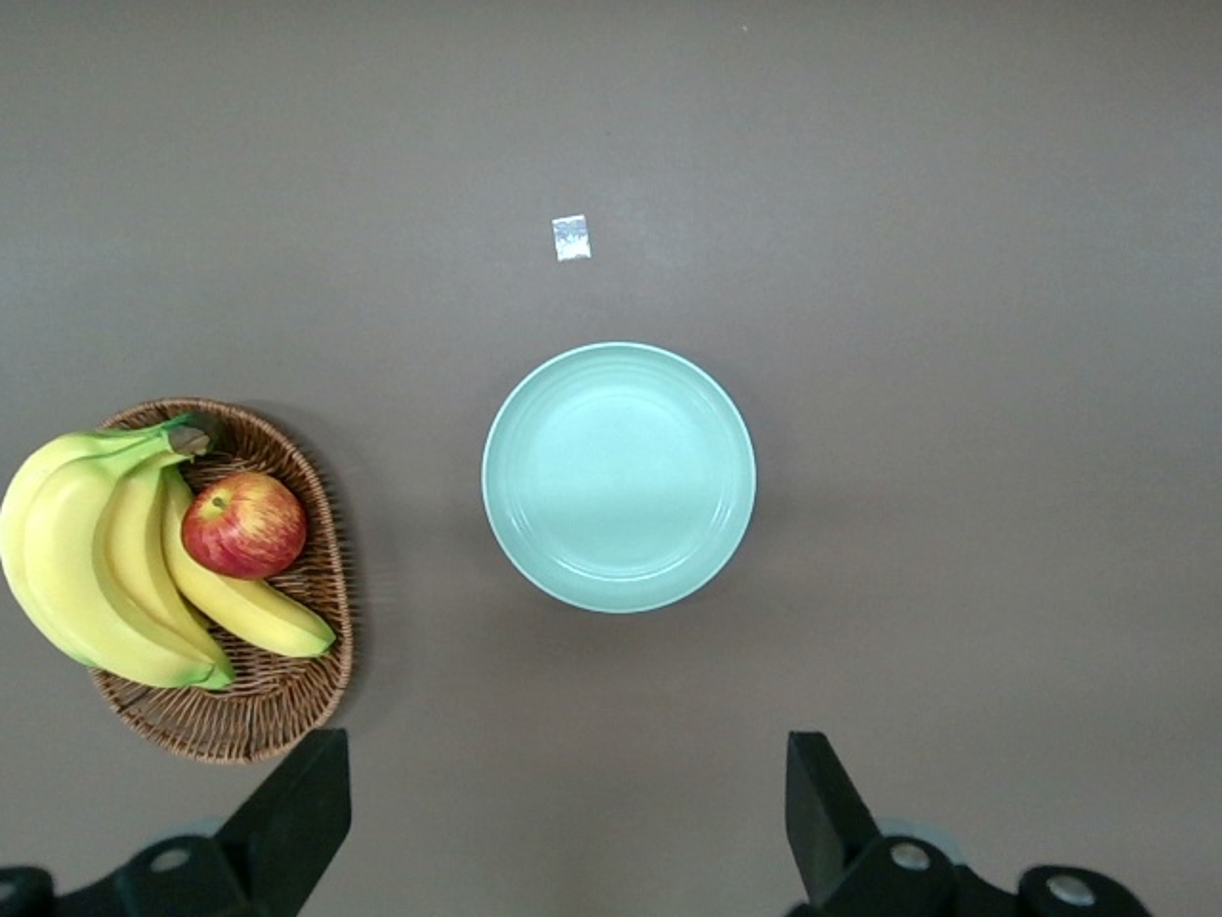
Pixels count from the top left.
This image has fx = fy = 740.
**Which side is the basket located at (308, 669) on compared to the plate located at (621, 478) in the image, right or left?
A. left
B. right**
A

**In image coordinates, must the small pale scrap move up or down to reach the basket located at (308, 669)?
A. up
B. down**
B

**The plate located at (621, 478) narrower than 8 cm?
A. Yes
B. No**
B

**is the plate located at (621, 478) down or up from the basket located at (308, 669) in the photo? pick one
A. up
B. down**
A

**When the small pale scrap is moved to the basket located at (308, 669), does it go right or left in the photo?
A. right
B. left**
B

